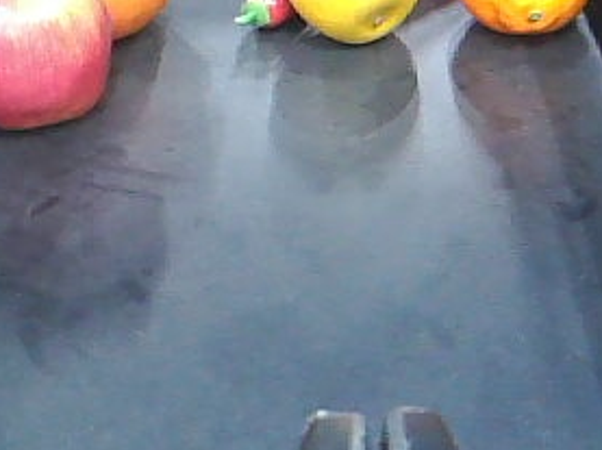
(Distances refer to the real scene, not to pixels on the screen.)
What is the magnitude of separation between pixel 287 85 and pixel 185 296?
189 millimetres

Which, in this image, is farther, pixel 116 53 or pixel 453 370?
pixel 116 53

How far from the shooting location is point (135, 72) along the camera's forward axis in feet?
2.09

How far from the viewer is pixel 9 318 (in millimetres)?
468

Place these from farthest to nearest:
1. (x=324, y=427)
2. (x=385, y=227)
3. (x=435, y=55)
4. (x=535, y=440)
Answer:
1. (x=435, y=55)
2. (x=385, y=227)
3. (x=535, y=440)
4. (x=324, y=427)

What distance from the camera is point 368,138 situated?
1.881 feet

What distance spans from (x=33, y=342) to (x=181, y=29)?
0.944 feet

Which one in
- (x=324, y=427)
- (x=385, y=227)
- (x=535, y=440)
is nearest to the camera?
(x=324, y=427)

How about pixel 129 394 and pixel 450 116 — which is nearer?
pixel 129 394

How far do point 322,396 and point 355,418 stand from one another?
0.31 m

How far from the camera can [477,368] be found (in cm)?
43.0

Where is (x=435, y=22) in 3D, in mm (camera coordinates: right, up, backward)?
(85, 128, -674)

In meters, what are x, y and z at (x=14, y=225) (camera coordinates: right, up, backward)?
(-0.135, 0.000, -0.520)

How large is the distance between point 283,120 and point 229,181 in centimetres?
6.4

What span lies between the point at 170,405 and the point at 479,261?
154 mm

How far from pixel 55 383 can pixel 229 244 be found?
0.11m

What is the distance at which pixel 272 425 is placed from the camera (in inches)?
16.18

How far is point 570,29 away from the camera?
0.66 meters

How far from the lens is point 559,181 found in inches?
20.95

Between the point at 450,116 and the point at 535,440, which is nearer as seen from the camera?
the point at 535,440

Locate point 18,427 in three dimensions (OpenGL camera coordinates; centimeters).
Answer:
(-10.6, -7.7, -41.7)

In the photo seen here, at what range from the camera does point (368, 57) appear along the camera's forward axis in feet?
2.10

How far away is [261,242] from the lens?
0.50m
